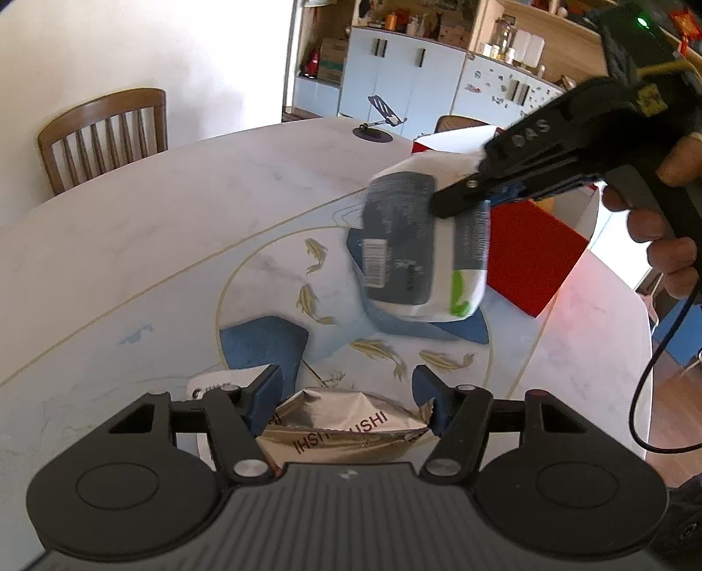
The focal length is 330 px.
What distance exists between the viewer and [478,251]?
195mm

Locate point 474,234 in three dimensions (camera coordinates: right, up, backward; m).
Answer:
(0.080, 0.037, -0.195)

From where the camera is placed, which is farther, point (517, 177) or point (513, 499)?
point (517, 177)

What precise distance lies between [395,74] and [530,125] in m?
2.445

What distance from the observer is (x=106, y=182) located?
38.0cm

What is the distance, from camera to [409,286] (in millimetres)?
217

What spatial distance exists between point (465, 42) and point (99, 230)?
2375 mm

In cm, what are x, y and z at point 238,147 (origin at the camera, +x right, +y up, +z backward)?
(-18.5, 24.4, -49.4)

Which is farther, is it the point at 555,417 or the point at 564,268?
the point at 564,268

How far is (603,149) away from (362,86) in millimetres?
2657

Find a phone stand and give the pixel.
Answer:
(381,118)

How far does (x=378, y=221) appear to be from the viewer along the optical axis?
22.3 cm

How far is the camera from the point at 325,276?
31.4 cm

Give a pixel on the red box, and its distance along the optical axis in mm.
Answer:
[535, 254], 287 mm

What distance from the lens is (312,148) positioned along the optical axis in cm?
52.6

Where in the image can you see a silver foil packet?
(346, 426)

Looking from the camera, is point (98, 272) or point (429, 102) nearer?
point (98, 272)

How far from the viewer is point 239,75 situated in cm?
102.3

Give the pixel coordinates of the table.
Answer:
(175, 245)

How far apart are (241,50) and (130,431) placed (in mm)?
1348

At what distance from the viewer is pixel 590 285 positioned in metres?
0.391
